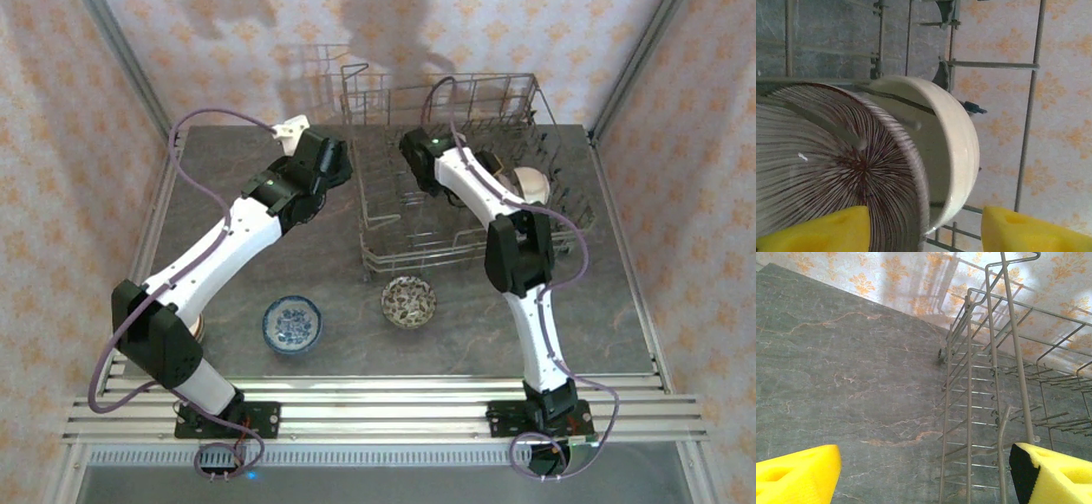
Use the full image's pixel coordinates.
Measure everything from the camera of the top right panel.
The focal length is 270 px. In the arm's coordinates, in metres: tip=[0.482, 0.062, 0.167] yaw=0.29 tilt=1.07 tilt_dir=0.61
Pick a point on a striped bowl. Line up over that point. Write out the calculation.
Striped bowl: at (820, 168)
Spot straight below the gripper: (757, 165)
Gap right in the image ≈ 0.032 m
Gap up in the image ≈ -0.009 m
Image right, in the arm's axes = (cos(yaw), sin(yaw)) = (cos(0.29), sin(0.29)) = (0.958, 0.286)
Image up, in the arm's axes = (-sin(yaw), cos(yaw)) = (-0.286, 0.958)
Move = gap right * image right + gap up * image up = 0.032 * (0.958, 0.286) + (-0.009) * (-0.286, 0.958) = (0.033, 0.001) m
Goal = tip + move = (0.482, 0.062) + (0.033, 0.001) = (0.515, 0.063) m
Length of the move = sqrt(0.033^2 + 0.001^2) = 0.033 m
Lined up already (within 0.02 m)? 0.033 >= 0.02, so no
